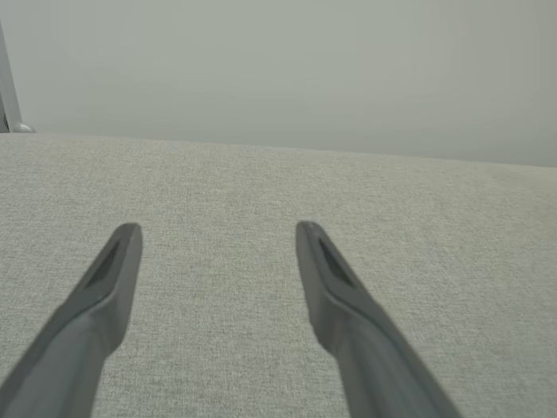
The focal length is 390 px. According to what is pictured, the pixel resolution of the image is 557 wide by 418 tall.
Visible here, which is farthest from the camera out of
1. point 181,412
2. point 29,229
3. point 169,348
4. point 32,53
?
point 32,53

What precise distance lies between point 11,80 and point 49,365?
2.398ft

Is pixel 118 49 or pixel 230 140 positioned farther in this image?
pixel 230 140

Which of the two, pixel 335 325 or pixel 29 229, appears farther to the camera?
pixel 29 229

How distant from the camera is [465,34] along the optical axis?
622mm

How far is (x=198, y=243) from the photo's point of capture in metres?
0.29

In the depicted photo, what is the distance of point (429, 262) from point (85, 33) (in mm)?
578

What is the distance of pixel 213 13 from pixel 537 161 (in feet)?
2.02

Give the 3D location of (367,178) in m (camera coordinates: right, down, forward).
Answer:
(0.090, -0.032, 0.425)

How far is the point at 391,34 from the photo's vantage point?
2.011ft

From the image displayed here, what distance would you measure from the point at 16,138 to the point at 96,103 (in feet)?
0.84

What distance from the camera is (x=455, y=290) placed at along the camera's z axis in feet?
0.98

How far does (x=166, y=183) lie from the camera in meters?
0.35

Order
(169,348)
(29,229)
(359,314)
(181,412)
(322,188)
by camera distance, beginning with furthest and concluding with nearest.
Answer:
1. (322,188)
2. (29,229)
3. (169,348)
4. (181,412)
5. (359,314)

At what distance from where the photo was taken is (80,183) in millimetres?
327

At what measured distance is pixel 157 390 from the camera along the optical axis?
196mm

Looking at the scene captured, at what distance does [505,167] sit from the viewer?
0.53 metres

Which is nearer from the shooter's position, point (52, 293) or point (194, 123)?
point (52, 293)

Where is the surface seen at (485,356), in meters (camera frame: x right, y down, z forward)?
(0.123, 0.089, 0.257)

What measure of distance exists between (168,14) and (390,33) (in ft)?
1.09

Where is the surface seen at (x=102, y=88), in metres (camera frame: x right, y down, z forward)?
(-0.298, -0.207, 0.621)

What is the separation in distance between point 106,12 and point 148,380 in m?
0.56

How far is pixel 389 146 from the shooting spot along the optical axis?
72.6cm
